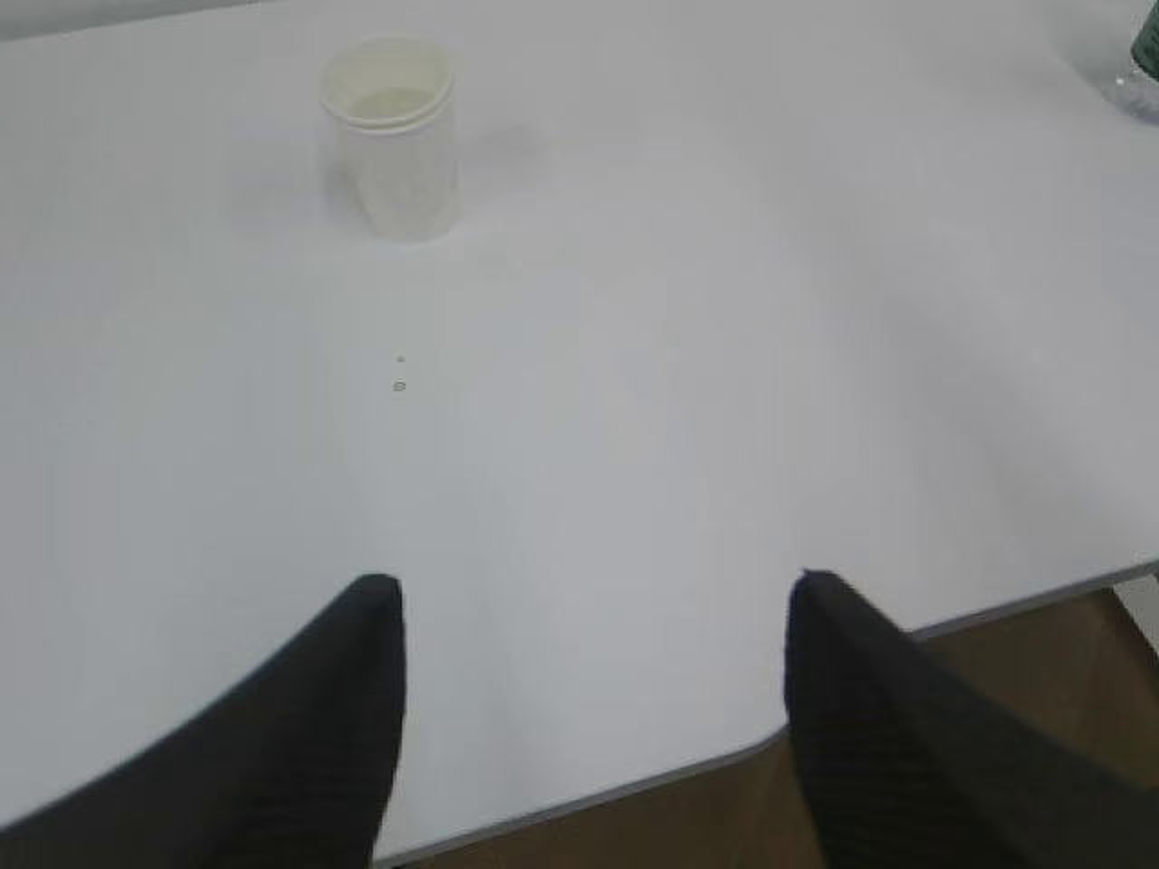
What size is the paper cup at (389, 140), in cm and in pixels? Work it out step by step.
Real size: about 10.5 cm
Edges: (385, 37), (393, 239)
Apparent size = sqrt((393 - 385)^2 + (239 - 37)^2) = 202 px
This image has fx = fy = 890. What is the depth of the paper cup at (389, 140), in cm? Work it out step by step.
Distance from the camera = focal length * real size / apparent size = 890 * 10.5 / 202 = 46.3 cm
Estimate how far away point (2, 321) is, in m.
0.475
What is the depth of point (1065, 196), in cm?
51.6
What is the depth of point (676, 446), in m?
0.418
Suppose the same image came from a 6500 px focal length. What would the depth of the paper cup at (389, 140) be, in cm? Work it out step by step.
Distance from the camera = focal length * real size / apparent size = 6500 * 10.5 / 202 = 337.9 cm
